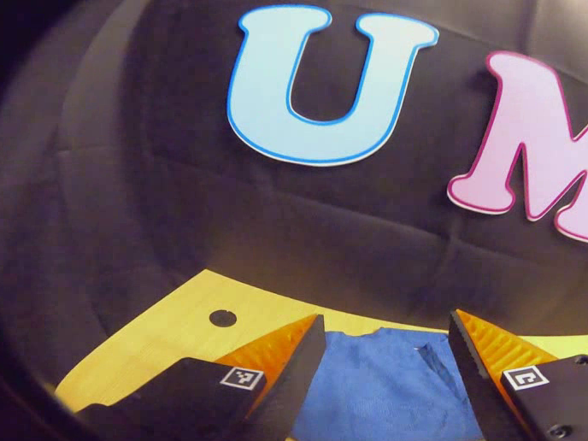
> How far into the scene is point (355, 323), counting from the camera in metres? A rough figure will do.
0.53 metres
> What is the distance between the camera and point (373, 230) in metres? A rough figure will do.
0.45 metres
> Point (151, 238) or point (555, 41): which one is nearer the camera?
Point (555, 41)
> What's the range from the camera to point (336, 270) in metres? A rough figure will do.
0.52 metres
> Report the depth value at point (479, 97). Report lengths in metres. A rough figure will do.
0.30 metres
